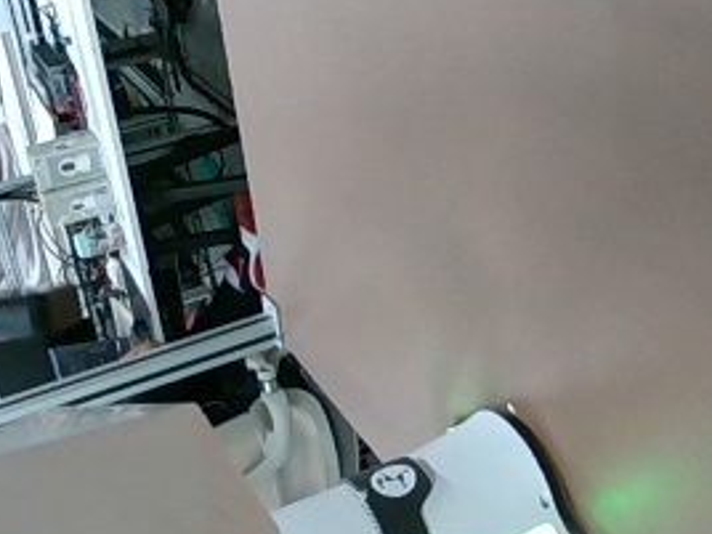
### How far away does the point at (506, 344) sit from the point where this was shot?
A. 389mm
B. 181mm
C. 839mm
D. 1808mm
C

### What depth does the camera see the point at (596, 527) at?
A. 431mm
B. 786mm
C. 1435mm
B

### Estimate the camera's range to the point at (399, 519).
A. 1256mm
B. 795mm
B

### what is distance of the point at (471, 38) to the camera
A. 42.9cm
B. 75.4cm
B

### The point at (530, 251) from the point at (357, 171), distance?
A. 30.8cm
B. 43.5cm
A

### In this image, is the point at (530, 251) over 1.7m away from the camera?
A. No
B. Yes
A

